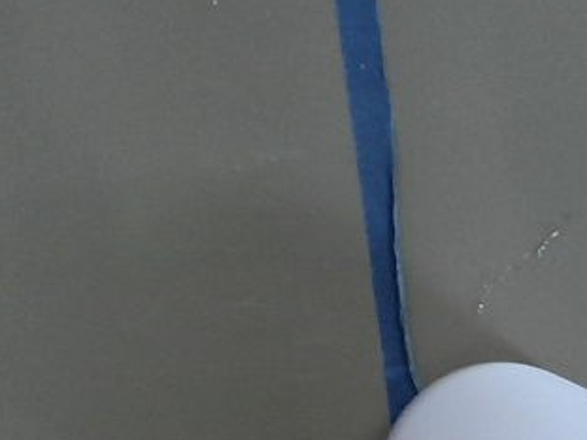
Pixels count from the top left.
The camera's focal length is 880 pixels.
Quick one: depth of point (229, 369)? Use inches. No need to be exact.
Estimated at 8 in.
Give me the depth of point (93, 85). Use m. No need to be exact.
That's 0.20 m.
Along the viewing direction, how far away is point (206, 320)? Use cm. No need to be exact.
21 cm.
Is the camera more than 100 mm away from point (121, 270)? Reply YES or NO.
YES.
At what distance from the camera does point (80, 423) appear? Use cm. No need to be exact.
Point (80, 423) sits about 21 cm away.
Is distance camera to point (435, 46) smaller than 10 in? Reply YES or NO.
YES.
